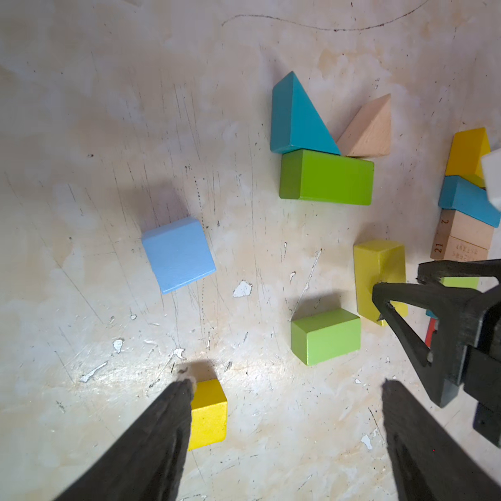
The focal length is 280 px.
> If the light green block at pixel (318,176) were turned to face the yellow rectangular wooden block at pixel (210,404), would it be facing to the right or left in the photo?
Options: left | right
left
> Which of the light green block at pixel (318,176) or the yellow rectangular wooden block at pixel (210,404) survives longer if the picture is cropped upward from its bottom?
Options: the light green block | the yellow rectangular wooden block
the light green block
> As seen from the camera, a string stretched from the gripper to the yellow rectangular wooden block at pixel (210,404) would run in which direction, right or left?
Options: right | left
left
